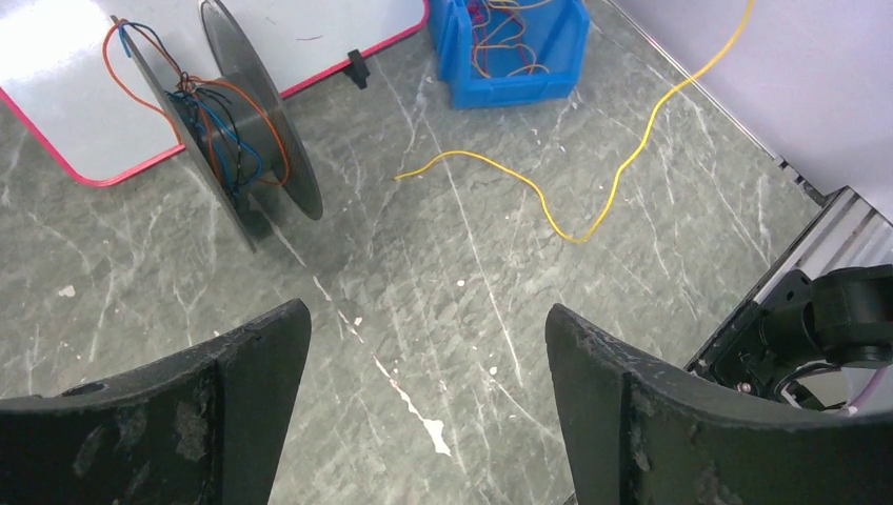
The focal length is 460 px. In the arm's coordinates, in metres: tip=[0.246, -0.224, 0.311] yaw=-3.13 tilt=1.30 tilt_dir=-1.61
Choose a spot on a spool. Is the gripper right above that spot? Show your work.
Spool: pixel (256, 142)
Going straight down, the gripper lands at: (375, 400)
Gap right in the image ≈ -0.114 m
Gap up in the image ≈ 0.182 m
Image right, in the arm's axes = (cos(yaw), sin(yaw)) = (cos(-3.13), sin(-3.13)) = (-1.000, -0.012)
Image up, in the arm's axes = (-sin(yaw), cos(yaw)) = (0.012, -1.000)
Move = gap right × image right + gap up × image up = -0.114 × (-1.000, -0.012) + 0.182 × (0.012, -1.000) = (0.116, -0.181) m
Target = tip + move = (0.246, -0.224) + (0.116, -0.181) = (0.362, -0.405) m
Distance to move = √(0.116² + (-0.181)²) = 0.215 m
Lined up (within 0.02 m)? 0.215 ≥ 0.02, so no
